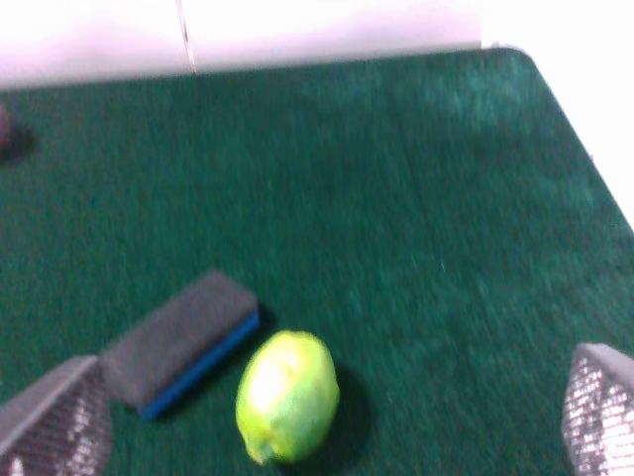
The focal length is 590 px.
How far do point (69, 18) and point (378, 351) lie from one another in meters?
0.505

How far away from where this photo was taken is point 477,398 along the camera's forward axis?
0.427 m

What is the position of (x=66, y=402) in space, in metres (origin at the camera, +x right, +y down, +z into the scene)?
(-0.040, 0.026, 0.098)

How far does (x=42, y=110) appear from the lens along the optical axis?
644 millimetres

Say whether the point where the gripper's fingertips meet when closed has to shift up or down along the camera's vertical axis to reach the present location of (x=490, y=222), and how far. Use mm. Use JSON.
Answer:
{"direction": "up", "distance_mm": 48}

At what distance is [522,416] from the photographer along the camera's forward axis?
0.417 m

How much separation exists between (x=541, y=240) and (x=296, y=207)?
0.215 m

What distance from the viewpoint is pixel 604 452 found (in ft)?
0.299

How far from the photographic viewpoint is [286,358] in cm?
38.7

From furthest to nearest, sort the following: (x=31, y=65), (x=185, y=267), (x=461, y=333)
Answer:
(x=31, y=65) > (x=185, y=267) > (x=461, y=333)

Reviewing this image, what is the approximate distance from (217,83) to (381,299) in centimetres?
33.0

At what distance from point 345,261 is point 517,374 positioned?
0.161m

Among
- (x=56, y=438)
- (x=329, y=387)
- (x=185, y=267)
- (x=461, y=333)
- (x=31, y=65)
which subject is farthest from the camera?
(x=31, y=65)

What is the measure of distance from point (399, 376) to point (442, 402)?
0.035 meters

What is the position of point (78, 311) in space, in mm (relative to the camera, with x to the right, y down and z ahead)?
(-189, 56, 482)

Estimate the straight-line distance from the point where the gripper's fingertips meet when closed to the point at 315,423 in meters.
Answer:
0.269

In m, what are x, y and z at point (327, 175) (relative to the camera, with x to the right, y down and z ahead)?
(0.012, -0.064, 0.571)

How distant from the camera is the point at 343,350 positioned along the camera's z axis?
1.487 ft

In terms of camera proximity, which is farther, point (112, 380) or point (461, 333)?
point (461, 333)

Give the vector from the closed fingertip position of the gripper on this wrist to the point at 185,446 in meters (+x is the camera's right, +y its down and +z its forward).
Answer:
(-0.093, 0.109, 0.291)

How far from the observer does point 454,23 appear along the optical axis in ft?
2.363

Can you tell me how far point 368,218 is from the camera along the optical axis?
21.04 inches

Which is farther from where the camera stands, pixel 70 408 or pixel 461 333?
pixel 461 333

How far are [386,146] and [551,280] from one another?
0.203m

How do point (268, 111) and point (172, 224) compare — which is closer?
point (172, 224)

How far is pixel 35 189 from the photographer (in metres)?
0.569

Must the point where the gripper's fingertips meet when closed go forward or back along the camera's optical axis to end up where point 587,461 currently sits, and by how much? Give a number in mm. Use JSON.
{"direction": "back", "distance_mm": 23}
